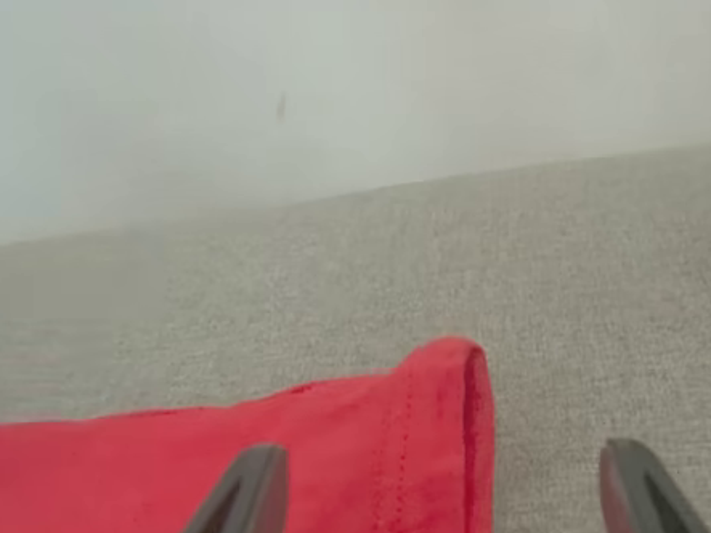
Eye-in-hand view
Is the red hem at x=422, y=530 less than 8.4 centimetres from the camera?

no

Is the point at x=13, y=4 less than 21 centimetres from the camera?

no

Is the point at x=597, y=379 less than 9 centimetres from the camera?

no

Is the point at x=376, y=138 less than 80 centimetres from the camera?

yes

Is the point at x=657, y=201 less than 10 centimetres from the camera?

no

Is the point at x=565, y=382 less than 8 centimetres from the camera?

no

